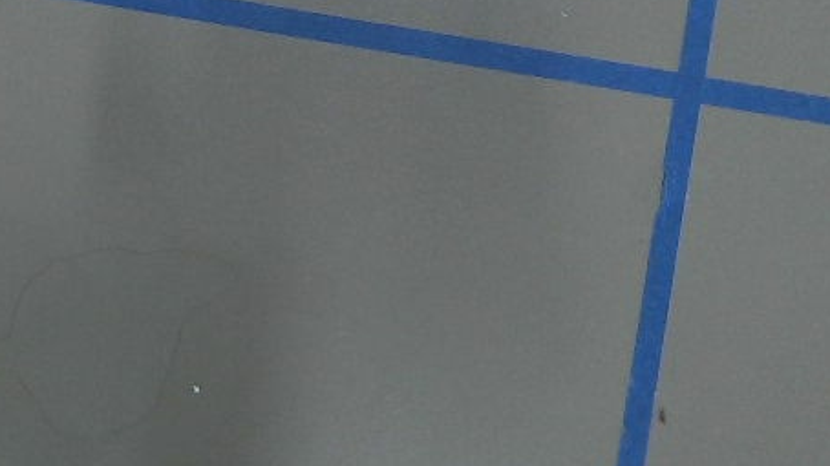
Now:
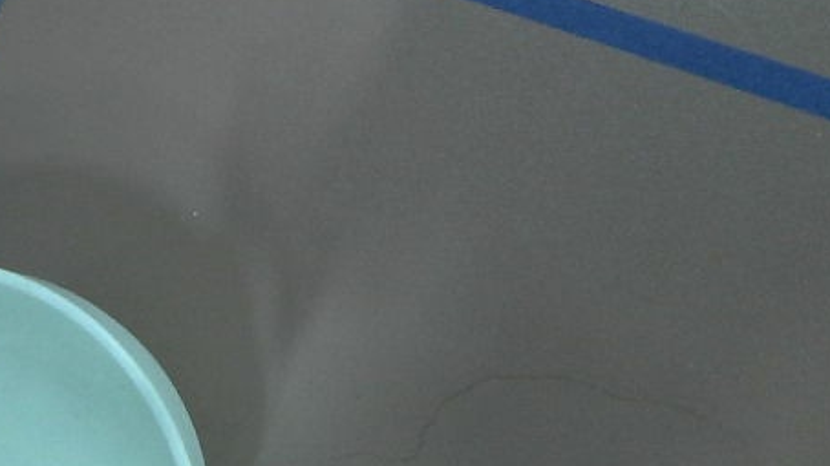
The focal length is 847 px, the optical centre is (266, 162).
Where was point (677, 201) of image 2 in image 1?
[155, 105]
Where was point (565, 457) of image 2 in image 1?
[114, 305]
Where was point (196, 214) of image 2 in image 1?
out of view
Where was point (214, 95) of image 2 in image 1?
out of view
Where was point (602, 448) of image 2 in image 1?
[137, 292]
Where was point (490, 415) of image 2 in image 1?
[56, 289]
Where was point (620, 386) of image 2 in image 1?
[141, 244]
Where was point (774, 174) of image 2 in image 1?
[214, 73]
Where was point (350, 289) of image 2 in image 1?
out of view
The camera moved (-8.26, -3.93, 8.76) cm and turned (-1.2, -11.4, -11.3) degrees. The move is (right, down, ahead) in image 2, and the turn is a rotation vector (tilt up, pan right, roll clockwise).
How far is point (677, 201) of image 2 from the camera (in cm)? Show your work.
Match in image 1: (155, 105)
Lens distortion: small
Without the rotation = (155, 105) rotated by (1.2, 11.4, 11.3) degrees = (338, 84)
Disparity in x = 338 − 677 = -339 px
Pixels from centre = 338 − 266 = 72 px
Depth = (focal length × move right − pixels from centre × move ahead) ÷ disparity = (847 × (-8.26) − 72 × 8.76) ÷ (-339) = (-6996.22 − 630.72) ÷ (-339) = -7626.94 ÷ (-339) = 22.5 cm
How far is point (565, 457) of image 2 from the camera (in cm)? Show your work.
Match in image 1: (114, 305)
Lens distortion: small
Without the rotation = (114, 305) rotated by (1.2, 11.4, 11.3) degrees = (261, 269)
Disparity in x = 261 − 565 = -304 px
Pixels from centre = 261 − 266 = -5 px
Depth = (focal length × move right − pixels from centre × move ahead) ÷ disparity = (847 × (-8.26) − (-5) × 8.76) ÷ (-304) = (-6996.22 − (-43.8)) ÷ (-304) = -6952.42 ÷ (-304) = 22.9 cm
